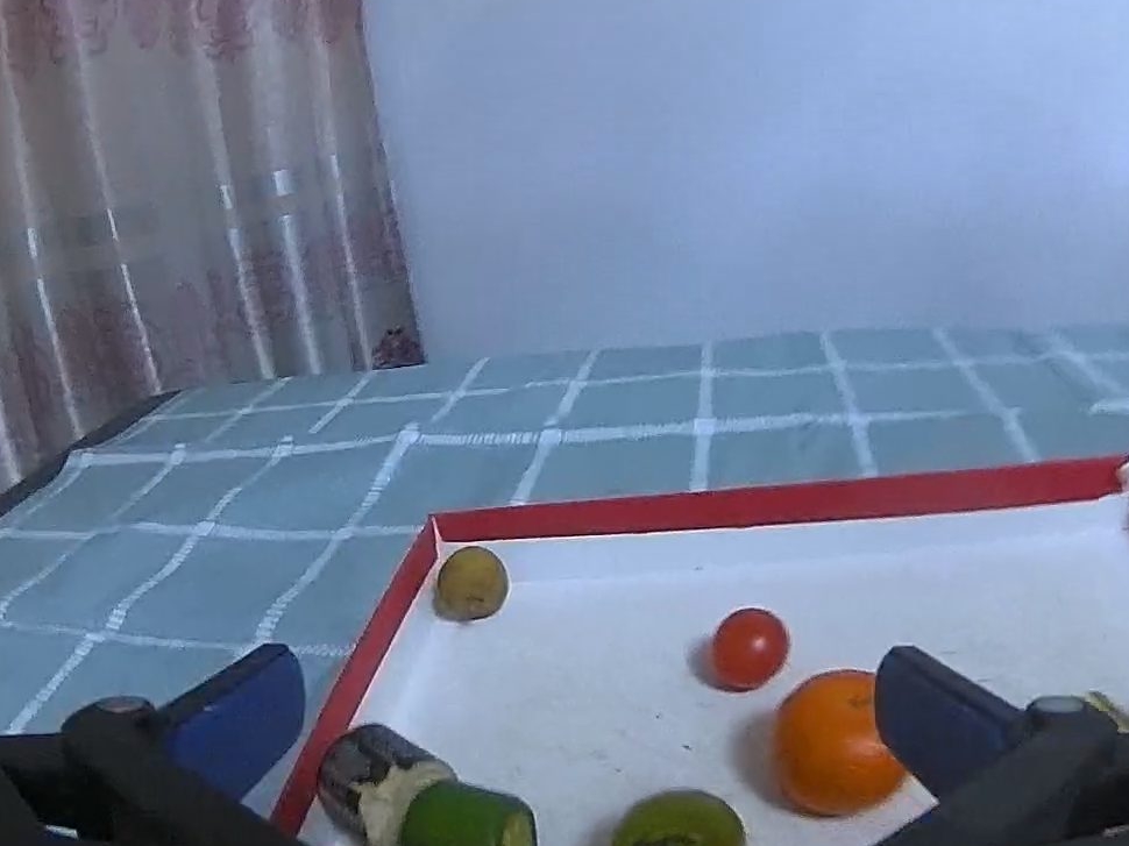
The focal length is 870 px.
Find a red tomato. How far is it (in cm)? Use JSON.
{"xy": [750, 649], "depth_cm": 27.9}
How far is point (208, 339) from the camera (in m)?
1.044
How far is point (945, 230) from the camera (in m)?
1.020
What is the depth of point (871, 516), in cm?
34.8
